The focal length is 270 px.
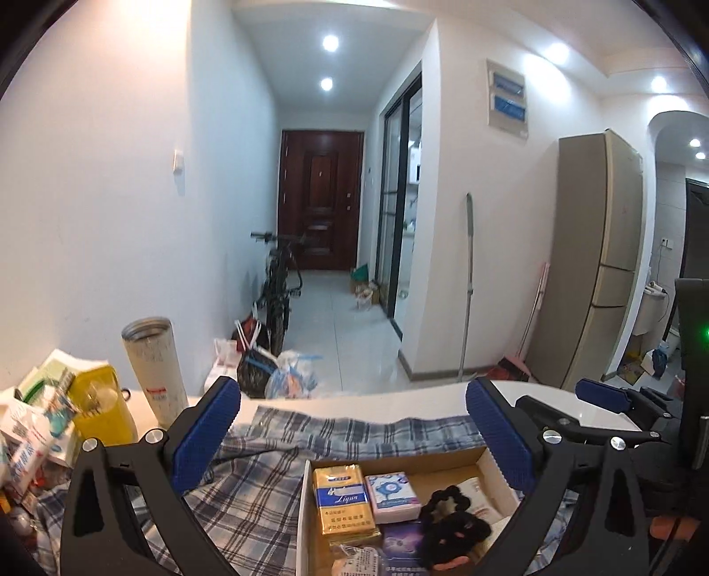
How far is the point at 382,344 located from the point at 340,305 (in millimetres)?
900

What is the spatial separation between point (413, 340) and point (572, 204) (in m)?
1.421

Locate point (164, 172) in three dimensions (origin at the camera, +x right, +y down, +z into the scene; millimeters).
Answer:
(-770, -513, 818)

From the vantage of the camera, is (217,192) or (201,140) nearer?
(201,140)

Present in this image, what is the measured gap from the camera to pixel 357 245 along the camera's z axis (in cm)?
409.2

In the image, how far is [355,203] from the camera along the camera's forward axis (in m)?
3.884

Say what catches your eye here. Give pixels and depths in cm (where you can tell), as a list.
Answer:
- bicycle [279, 284]: 234.5 cm
- gold cigarette pack [344, 501]: 22.5 cm
- tall speckled tumbler [155, 368]: 29.3 cm
- plaid shirt [248, 496]: 25.3 cm
- fridge [590, 262]
- cardboard box [483, 459]: 29.1 cm

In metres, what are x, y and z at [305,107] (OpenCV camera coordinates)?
(-0.687, -2.687, 3.093)

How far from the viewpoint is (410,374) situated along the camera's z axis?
5.665 ft

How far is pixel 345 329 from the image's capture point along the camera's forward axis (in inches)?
95.36

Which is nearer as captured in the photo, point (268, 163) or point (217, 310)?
point (217, 310)

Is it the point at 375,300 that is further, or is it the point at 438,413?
the point at 375,300

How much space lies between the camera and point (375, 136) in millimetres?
2961

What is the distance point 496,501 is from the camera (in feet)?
0.769

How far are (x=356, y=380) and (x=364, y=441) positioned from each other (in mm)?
1392

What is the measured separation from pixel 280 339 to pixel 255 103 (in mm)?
2077

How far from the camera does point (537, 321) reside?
1656 mm

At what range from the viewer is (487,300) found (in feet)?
5.103
